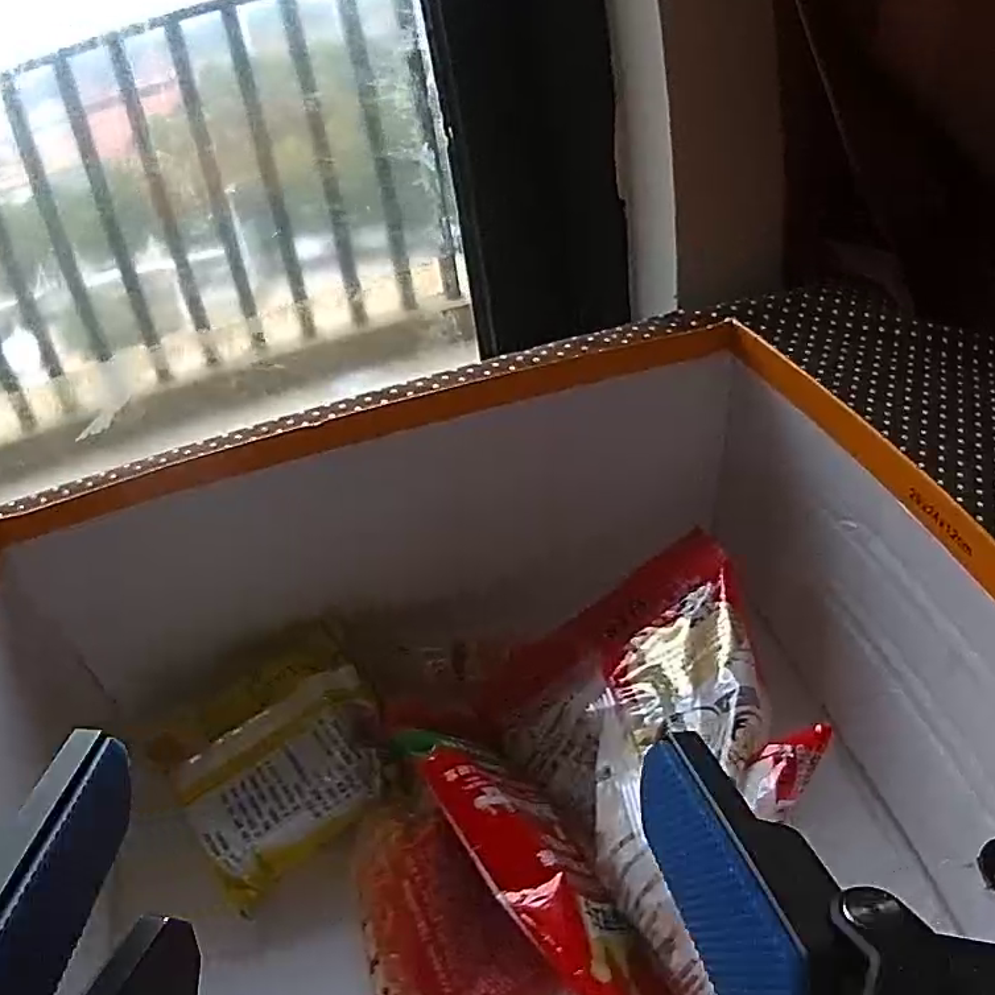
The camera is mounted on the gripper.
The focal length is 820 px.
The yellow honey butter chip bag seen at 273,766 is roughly 7.8 cm across.
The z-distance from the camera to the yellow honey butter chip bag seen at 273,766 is 26.9 cm.
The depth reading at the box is 30.2 cm.
